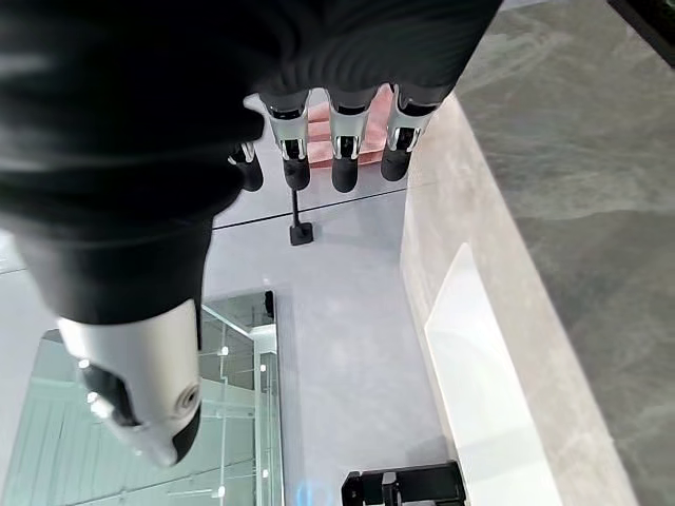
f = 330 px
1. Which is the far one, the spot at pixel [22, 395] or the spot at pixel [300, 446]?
the spot at pixel [22, 395]
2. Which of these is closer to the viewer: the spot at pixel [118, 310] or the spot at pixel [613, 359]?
the spot at pixel [118, 310]
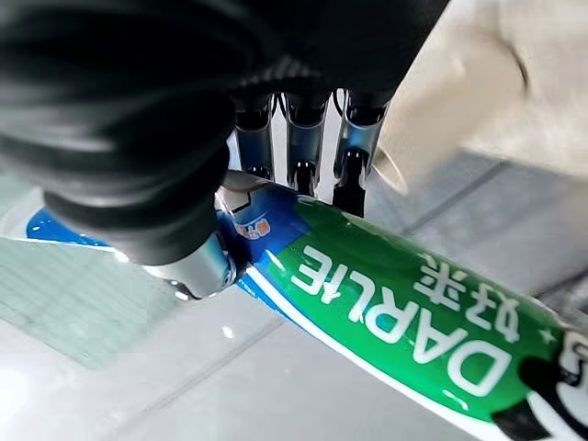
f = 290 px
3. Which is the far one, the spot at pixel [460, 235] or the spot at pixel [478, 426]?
the spot at pixel [460, 235]
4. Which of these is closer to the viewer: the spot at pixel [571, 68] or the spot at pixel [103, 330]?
the spot at pixel [571, 68]
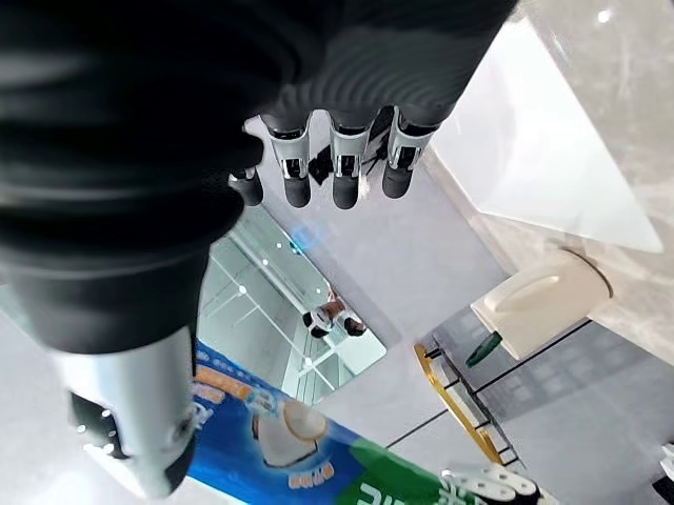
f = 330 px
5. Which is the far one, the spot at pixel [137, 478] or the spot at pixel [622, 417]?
the spot at pixel [622, 417]
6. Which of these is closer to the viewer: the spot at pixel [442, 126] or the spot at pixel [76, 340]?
the spot at pixel [76, 340]
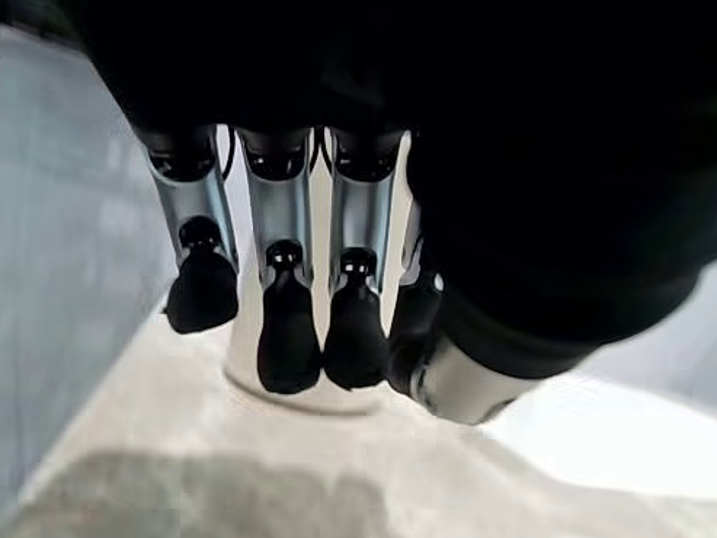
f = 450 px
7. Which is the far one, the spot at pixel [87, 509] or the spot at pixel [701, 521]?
the spot at pixel [701, 521]
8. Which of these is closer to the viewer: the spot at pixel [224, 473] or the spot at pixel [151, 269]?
the spot at pixel [224, 473]
